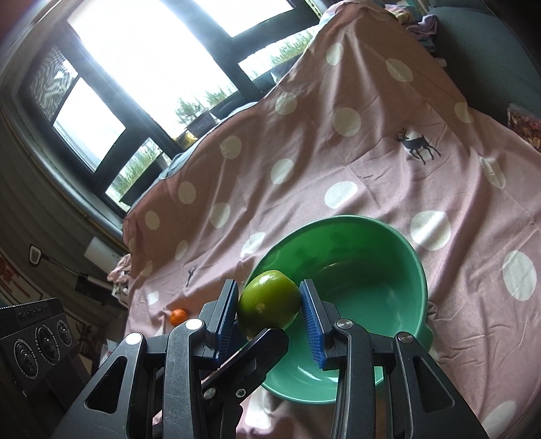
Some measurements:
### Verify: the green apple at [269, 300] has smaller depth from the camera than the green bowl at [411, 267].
Yep

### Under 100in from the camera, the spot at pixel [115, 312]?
Yep

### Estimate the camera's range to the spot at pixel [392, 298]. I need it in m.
0.204m

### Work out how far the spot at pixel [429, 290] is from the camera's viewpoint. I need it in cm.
18.0cm

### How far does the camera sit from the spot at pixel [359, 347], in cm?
6.2cm

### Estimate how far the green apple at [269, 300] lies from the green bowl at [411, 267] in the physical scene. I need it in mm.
151mm

